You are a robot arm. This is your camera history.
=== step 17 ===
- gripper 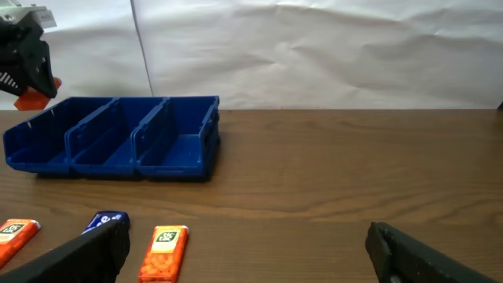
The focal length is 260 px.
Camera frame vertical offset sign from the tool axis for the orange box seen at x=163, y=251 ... down
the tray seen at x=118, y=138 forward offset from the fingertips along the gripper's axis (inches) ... 13.4
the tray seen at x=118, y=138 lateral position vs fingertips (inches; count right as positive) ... -9.7
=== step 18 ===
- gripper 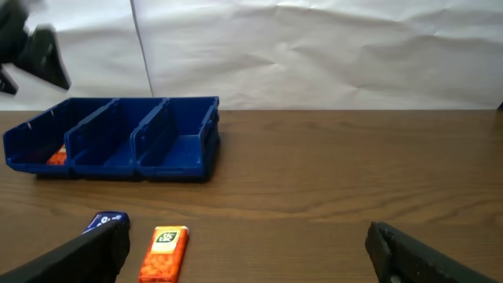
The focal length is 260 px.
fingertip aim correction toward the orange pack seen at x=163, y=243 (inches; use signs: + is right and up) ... [-3.7, -5.9]
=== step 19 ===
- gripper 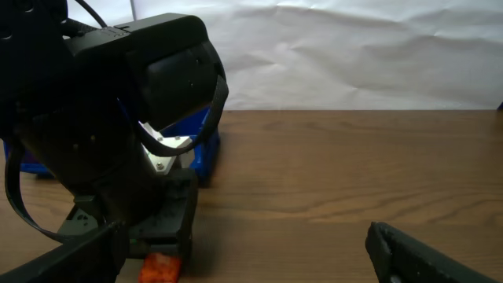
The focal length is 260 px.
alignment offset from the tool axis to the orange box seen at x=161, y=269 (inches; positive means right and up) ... [-3.3, -5.5]
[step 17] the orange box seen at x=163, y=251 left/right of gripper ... left
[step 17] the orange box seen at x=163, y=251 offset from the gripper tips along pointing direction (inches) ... 4.2
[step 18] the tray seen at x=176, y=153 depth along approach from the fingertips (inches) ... 12.4
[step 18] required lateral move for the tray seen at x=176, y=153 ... left
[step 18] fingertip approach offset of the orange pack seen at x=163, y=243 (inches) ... 4.6
